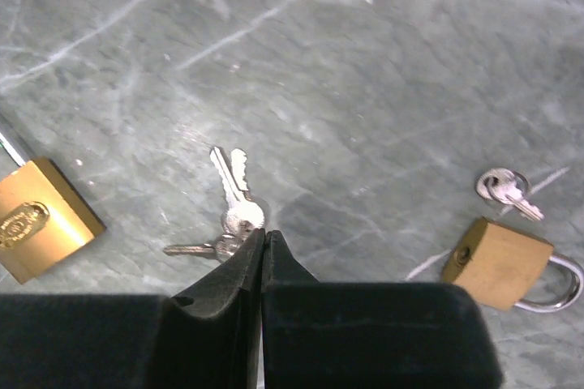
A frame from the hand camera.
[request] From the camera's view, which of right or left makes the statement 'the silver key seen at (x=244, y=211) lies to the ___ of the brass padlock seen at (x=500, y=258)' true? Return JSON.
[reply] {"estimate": "left"}
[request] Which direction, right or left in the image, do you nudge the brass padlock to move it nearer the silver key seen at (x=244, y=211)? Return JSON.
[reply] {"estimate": "left"}
